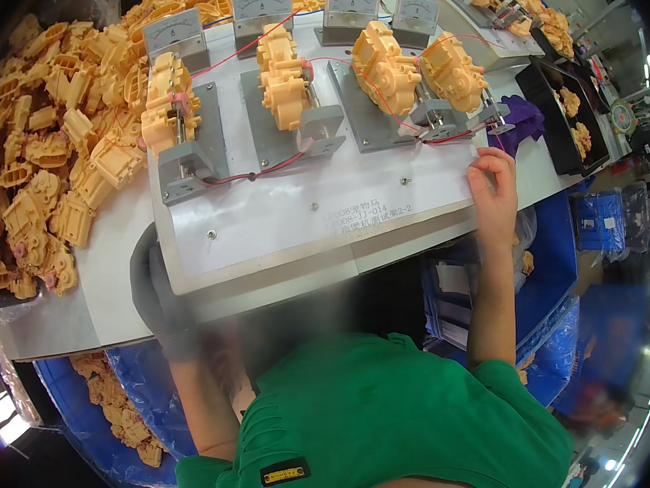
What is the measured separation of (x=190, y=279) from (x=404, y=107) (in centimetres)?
24.6

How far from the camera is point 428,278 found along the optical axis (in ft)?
2.110

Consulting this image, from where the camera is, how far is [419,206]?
0.248 meters

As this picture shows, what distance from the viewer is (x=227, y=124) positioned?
0.215 m

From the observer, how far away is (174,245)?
0.668 ft

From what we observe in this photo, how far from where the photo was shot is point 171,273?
202 millimetres

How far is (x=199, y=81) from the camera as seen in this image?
20.8 cm

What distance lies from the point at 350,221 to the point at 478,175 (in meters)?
0.160

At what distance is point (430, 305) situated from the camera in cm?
65.6

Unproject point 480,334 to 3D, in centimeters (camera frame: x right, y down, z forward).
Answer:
(23.2, 13.7, 30.5)

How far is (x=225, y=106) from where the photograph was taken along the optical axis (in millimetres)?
215

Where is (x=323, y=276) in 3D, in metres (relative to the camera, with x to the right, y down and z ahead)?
(-0.001, 0.040, 0.308)

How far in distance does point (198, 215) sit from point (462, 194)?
284 millimetres

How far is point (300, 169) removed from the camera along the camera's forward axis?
22.8 cm

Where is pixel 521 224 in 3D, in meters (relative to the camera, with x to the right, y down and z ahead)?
(0.669, -0.063, 0.656)

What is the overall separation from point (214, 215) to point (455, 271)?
510mm
